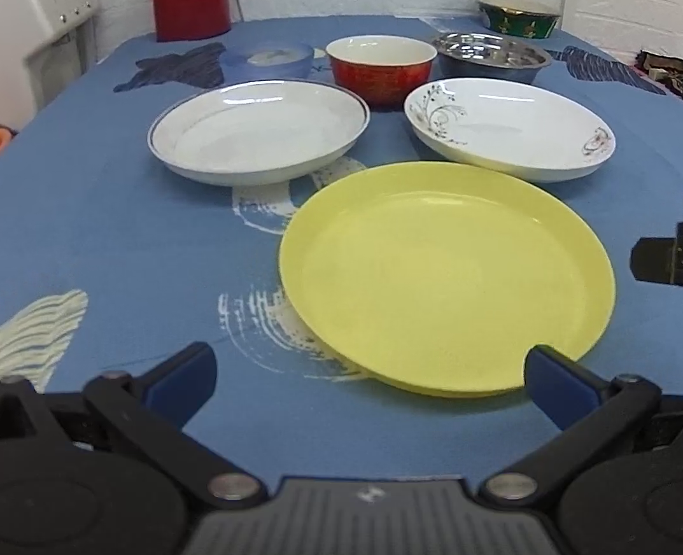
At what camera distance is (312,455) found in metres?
0.184

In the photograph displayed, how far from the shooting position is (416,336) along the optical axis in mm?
227

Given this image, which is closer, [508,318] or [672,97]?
[508,318]

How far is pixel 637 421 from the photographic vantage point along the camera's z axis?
7.4 centimetres

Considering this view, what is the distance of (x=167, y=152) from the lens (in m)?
0.339

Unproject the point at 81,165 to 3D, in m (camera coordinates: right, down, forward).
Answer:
(-0.232, -0.093, 0.367)

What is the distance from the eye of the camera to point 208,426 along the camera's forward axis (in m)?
0.193

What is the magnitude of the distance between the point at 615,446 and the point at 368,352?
15.0 centimetres

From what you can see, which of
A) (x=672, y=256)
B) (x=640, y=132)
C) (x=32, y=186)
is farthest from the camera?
(x=640, y=132)

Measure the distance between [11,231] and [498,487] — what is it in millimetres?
365

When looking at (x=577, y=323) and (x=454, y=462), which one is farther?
(x=577, y=323)

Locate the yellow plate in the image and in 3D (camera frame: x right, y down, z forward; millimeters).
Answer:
(447, 275), at (58, -1, 258)

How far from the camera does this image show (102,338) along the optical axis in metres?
0.227

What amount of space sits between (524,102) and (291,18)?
56.0 centimetres

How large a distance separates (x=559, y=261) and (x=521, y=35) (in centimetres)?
62.6

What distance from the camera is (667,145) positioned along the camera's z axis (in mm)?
394

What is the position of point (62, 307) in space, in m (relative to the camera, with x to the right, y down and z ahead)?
(-0.162, 0.021, 0.242)

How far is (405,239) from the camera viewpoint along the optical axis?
28.1 cm
